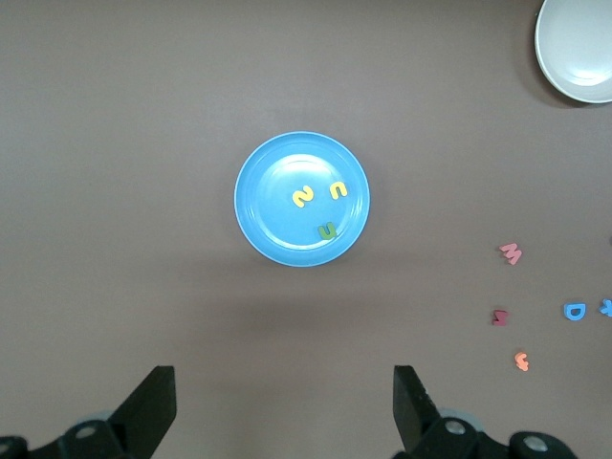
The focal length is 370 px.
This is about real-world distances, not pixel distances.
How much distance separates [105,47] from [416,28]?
44.8 centimetres

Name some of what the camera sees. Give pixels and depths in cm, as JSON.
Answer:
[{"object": "blue plate", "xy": [276, 167], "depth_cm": 55.0}]

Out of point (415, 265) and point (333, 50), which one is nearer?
point (333, 50)

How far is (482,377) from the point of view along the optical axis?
2.039 feet

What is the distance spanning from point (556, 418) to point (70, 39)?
97.8 centimetres

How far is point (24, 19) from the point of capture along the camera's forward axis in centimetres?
51.3

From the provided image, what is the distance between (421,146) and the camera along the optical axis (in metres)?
0.562

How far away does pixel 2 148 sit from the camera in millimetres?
535

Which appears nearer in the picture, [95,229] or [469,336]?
[95,229]

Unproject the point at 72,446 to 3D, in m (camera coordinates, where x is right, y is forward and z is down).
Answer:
(-0.063, 0.098, 0.056)

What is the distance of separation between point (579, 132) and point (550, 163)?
63 mm

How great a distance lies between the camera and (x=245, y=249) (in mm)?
572

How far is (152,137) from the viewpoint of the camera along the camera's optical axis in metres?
0.543

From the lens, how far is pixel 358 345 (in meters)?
0.603

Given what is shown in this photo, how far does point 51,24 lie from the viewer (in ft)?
1.691

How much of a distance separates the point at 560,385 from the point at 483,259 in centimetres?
27.0

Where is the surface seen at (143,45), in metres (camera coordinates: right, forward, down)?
(-0.236, 0.524, -0.269)
